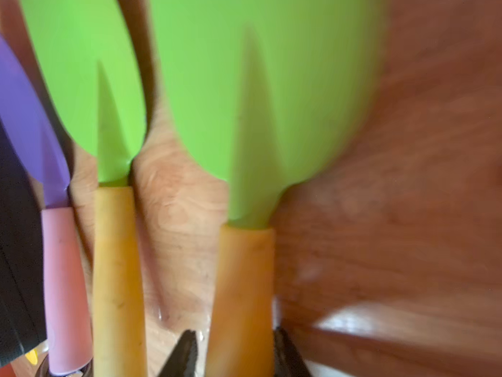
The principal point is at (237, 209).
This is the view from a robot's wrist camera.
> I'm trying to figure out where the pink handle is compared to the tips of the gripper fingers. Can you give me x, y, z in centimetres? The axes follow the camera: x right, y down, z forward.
(-11.1, 2.9, 6.8)
